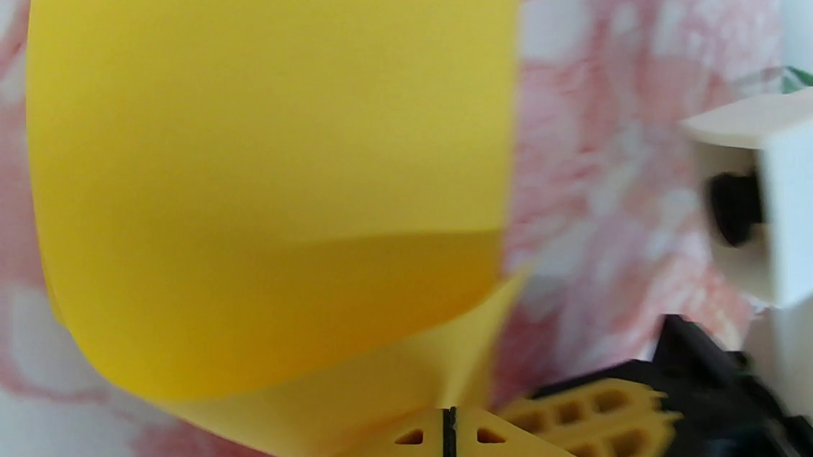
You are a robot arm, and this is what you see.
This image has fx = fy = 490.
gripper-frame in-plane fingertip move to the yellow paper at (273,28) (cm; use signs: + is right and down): (-2, -7)
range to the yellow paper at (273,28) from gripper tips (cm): 8
